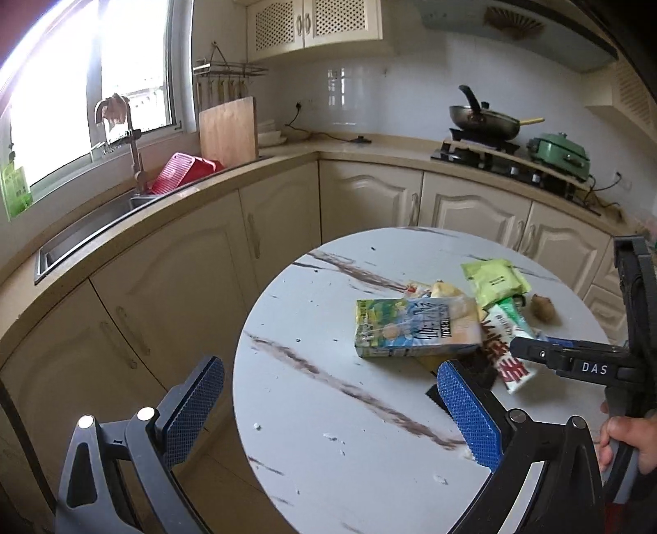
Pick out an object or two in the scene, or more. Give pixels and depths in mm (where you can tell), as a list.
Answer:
- light green pouch (495, 281)
- wok (485, 119): 673 mm
- drink carton (415, 327)
- round white marble table (337, 415): 201 mm
- counter (173, 206): 471 mm

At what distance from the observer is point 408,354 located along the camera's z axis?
0.238 meters

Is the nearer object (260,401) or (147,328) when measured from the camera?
(260,401)

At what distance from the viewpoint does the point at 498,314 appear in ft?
0.835

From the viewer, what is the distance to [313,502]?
5.46 inches

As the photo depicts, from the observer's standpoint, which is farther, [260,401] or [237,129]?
[237,129]

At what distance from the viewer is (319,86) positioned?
3.805ft

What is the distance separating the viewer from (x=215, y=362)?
9.4 centimetres

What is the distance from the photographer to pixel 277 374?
23.6 cm

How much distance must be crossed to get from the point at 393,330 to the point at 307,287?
15.3cm

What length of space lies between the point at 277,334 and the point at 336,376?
0.282 feet

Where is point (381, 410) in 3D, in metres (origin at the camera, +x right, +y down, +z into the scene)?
(0.046, 0.111, 0.202)

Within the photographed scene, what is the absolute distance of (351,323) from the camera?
0.950 feet

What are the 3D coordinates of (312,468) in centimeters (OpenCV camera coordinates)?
(-1.3, 14.5, 16.2)

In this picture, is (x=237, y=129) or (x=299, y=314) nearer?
(x=299, y=314)

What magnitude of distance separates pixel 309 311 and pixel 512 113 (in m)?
1.422

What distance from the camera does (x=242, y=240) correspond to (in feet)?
2.356

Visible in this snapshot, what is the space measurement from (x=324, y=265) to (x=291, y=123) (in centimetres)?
140.1
